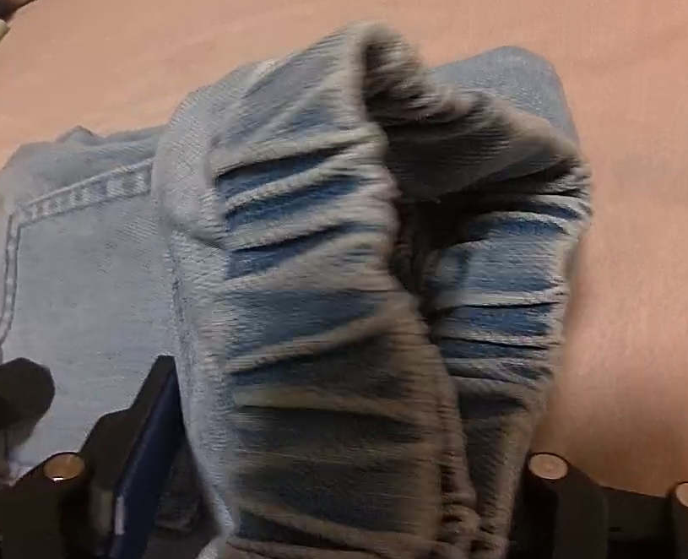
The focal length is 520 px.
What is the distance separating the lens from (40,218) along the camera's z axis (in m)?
0.167

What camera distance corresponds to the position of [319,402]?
0.235ft

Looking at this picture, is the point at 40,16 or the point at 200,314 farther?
the point at 40,16

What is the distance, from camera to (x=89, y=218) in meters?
0.162

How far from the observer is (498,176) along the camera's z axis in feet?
0.319

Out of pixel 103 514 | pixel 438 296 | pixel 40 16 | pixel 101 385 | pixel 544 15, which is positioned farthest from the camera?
pixel 40 16

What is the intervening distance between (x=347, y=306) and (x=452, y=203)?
0.043 meters

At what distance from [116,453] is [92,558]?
0.022 m

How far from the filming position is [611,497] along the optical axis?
0.076m

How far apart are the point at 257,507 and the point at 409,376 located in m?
0.029

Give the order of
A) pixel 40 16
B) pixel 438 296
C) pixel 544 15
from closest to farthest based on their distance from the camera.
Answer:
pixel 438 296 → pixel 544 15 → pixel 40 16

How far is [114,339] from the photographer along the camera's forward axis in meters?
0.146

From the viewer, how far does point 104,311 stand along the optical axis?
151 mm

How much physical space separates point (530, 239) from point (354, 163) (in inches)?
1.79

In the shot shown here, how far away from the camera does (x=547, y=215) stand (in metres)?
0.099

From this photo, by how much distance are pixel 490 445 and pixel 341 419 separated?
0.031 meters

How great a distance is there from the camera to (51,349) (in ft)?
0.493

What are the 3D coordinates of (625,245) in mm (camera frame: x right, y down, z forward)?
(80, -8, 133)

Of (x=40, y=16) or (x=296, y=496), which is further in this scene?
(x=40, y=16)

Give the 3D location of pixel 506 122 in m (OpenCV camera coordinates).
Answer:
(0.030, -0.028, 0.088)

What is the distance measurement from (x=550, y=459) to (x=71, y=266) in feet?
0.503

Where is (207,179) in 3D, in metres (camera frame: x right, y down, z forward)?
(-0.021, -0.015, 0.076)

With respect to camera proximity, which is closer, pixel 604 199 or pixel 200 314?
pixel 200 314
